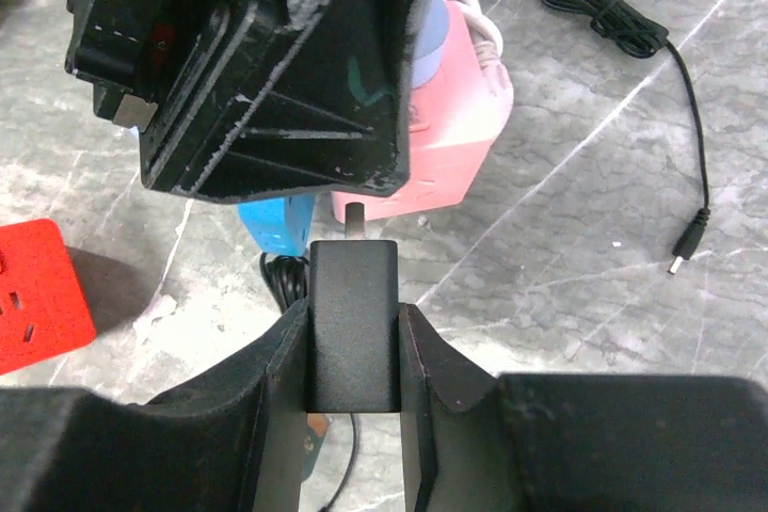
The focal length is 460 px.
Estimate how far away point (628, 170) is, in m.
0.230
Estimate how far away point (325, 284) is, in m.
0.130
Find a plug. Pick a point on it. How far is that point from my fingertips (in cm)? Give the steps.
Where the fingertips would meet: pixel (359, 312), depth ≈ 14.9 cm
Plug: pixel (687, 244), depth ≈ 22.6 cm
Forward = object depth - fingertip depth = 22.6 - 14.9 = 7.7 cm
Right of the fingertips ≈ 15.9 cm
Down from the fingertips ≈ -2.3 cm
Distance = sqrt(forward^2 + right^2 + down^2) = sqrt(7.7^2 + 15.9^2 + (-2.3)^2) = 17.8 cm
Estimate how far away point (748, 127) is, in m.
0.226
